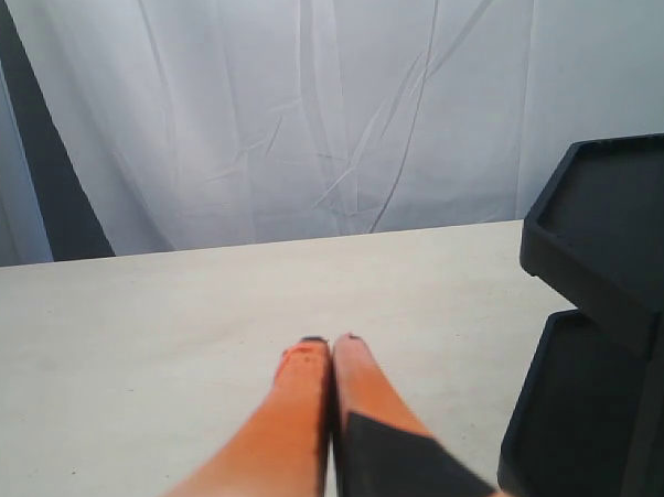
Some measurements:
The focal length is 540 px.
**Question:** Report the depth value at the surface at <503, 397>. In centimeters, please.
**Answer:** 44.4

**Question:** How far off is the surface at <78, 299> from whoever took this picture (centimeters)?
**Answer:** 59.1

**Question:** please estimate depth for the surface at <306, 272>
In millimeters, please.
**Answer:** 622

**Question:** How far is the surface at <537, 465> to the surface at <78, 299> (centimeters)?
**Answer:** 47.4

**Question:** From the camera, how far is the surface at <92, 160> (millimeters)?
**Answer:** 710

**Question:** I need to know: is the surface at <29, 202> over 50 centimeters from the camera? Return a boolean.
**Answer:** true

